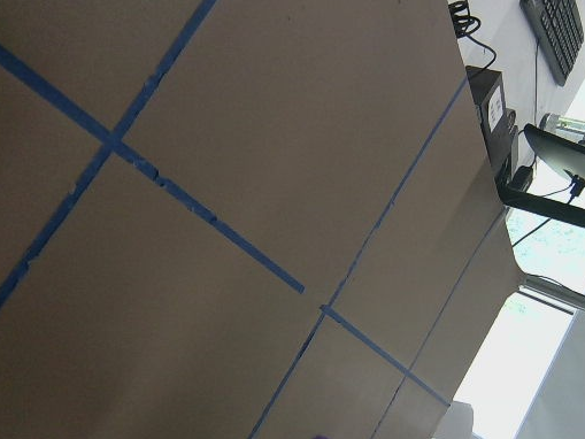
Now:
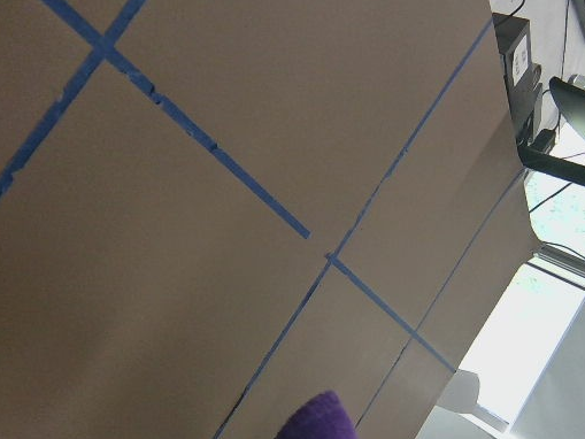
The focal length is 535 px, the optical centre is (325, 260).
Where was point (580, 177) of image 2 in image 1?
[559, 214]
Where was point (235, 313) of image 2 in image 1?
[235, 370]
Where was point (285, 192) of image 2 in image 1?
[280, 253]
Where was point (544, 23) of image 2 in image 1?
[515, 71]
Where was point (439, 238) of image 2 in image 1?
[427, 280]
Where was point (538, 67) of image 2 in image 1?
[512, 112]
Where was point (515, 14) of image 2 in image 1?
[488, 67]
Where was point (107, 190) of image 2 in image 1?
[115, 268]
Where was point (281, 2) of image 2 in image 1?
[272, 85]
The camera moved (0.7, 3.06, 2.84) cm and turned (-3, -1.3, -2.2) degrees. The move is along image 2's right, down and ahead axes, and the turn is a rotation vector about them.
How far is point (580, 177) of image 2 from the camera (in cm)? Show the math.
Same point in image 1: (559, 214)
Lens distortion: small
Without the rotation = (559, 214) rotated by (3, 1.3, 2.2) degrees = (577, 194)
Disparity in y = 194 - 177 = 17 px
Pixels from centre = 194 - 260 = -66 px
Depth = (focal length × move down - pixels from centre × move ahead) / disparity = (535 × 3.06 - (-66) × 2.84) / 17 = (1637.1 - (-187.44)) / 17 = 1824.54 / 17 = 107.3 cm
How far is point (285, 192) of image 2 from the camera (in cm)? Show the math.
Same point in image 1: (280, 253)
Lens distortion: small
Without the rotation = (280, 253) rotated by (3, 1.3, 2.2) degrees = (293, 223)
Disparity in y = 223 - 192 = 31 px
Pixels from centre = 223 - 260 = -37 px
Depth = (focal length × move down - pixels from centre × move ahead) / disparity = (535 × 3.06 - (-37) × 2.84) / 31 = (1637.1 - (-105.08)) / 31 = 1742.18 / 31 = 56.2 cm
